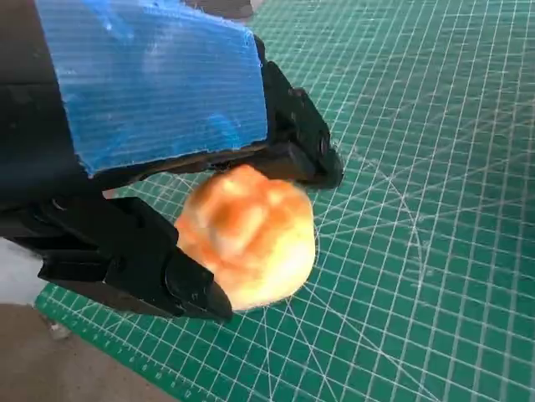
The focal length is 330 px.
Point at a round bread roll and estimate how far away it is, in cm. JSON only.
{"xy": [244, 224], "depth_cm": 14.9}
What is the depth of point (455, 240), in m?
0.167
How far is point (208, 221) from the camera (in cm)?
15.5
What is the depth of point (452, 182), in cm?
18.4
